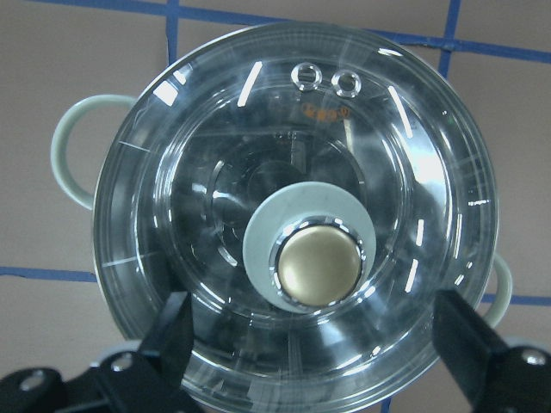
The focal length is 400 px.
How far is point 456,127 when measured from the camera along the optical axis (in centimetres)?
24.0

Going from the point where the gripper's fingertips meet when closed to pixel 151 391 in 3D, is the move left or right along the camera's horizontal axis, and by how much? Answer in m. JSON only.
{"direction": "left", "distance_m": 0.039}

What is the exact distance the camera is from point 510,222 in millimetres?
400

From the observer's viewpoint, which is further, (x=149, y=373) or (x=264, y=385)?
(x=264, y=385)

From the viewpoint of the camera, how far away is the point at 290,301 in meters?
0.18

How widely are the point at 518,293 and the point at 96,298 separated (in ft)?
1.38

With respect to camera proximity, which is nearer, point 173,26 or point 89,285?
point 173,26

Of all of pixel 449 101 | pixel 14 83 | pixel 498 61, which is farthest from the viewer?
pixel 498 61

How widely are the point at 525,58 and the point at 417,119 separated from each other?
19.8 cm

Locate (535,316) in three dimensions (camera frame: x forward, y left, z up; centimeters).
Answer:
(42.3, -26.8, -11.8)

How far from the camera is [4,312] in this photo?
1.222ft

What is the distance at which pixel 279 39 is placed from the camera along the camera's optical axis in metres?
0.23

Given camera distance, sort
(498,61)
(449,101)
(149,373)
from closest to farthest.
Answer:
(149,373) → (449,101) → (498,61)

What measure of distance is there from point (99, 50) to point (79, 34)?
1.9cm

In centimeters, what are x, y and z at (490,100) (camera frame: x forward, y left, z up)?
(37.3, -19.3, 9.7)

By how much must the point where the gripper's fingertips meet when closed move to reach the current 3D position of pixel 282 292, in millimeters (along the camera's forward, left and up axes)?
(24, 11, -1)

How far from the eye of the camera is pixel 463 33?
359mm

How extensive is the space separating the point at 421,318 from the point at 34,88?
355mm

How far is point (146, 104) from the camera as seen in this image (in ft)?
0.72

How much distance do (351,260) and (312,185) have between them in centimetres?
4.2

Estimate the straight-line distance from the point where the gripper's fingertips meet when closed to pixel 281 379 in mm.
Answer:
127

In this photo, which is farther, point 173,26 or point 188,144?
point 173,26

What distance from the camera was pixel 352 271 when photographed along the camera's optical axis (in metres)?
0.18

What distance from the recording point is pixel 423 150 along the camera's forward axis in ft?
0.86

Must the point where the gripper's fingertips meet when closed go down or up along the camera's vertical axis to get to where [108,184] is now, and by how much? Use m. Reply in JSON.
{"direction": "up", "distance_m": 0.050}

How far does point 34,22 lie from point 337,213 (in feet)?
1.02

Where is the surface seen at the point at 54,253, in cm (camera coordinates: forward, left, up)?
(36.6, 20.7, -4.4)
